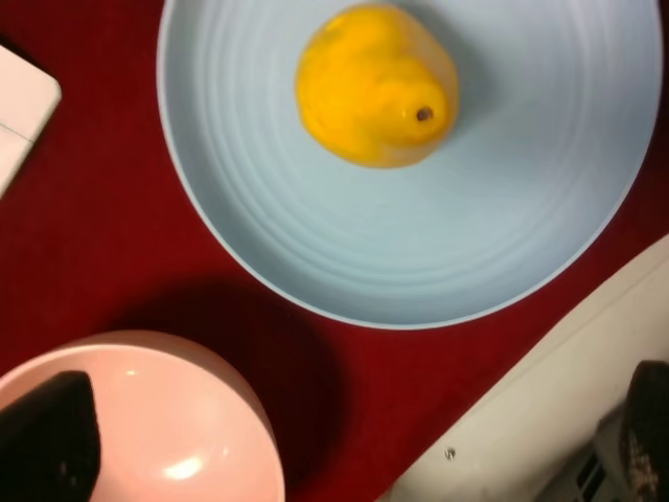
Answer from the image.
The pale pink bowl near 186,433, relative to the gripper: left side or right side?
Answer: left
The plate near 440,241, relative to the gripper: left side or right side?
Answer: right
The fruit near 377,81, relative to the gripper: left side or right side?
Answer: right
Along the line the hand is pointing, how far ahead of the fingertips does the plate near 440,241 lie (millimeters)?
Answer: 202 mm
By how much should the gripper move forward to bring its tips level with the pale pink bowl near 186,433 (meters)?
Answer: 0.186 m
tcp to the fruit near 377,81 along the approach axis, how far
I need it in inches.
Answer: 5.8 in
